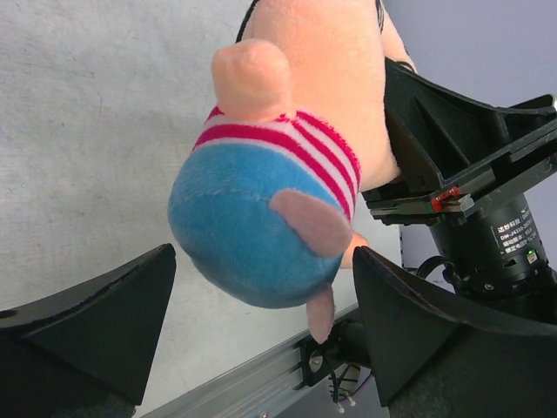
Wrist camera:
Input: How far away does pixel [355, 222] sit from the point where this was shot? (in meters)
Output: 0.585 m
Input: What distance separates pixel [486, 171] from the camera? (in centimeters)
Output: 18.3 cm
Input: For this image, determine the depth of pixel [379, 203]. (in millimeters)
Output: 213 mm
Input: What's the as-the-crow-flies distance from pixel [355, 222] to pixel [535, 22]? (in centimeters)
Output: 45.7 cm
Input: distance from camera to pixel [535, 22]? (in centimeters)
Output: 57.5 cm
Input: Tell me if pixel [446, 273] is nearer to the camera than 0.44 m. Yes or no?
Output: yes
